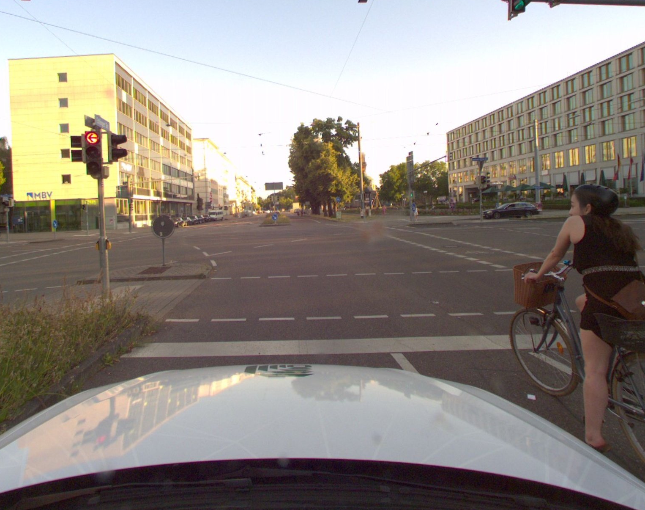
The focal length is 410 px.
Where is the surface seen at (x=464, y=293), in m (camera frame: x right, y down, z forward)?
(2.52, 0.65, 7.98)

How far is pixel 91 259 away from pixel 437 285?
509 inches

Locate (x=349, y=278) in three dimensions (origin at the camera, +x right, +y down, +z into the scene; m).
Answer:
(0.56, 0.50, 9.64)

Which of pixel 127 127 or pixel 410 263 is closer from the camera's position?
pixel 410 263

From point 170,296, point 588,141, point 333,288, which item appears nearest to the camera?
point 170,296

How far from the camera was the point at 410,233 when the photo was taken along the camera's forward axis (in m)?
21.8

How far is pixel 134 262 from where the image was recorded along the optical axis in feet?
44.4

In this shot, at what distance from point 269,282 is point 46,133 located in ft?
179

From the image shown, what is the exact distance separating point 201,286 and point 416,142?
2078 cm

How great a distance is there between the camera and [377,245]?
1710 cm

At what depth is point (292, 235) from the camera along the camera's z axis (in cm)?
2339

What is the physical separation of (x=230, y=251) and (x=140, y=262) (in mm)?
3545

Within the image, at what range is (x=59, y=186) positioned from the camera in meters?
49.0

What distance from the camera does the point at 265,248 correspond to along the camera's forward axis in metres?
16.7

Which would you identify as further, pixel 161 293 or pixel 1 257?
pixel 1 257

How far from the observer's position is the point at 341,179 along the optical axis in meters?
57.0

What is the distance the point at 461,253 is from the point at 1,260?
1794 centimetres

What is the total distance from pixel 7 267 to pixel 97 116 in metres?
10.2

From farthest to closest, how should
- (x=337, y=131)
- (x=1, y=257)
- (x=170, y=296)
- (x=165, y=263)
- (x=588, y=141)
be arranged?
(x=588, y=141), (x=337, y=131), (x=1, y=257), (x=165, y=263), (x=170, y=296)

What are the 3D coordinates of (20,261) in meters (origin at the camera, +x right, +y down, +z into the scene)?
(-12.24, 0.31, 15.35)

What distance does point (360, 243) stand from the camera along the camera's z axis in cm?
1823

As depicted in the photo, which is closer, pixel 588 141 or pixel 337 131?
pixel 337 131

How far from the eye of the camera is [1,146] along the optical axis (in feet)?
228
